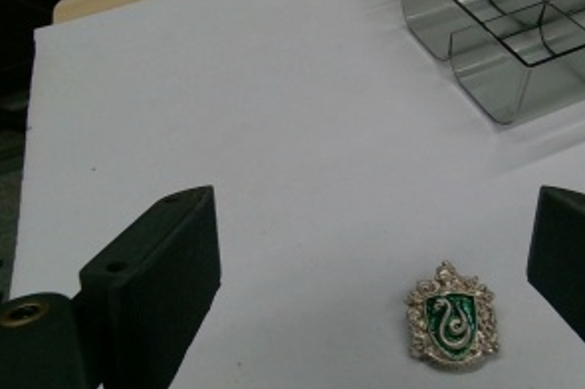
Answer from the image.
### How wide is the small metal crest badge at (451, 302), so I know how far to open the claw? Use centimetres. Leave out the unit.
3.2

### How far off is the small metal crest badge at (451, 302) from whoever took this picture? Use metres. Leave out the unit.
0.164

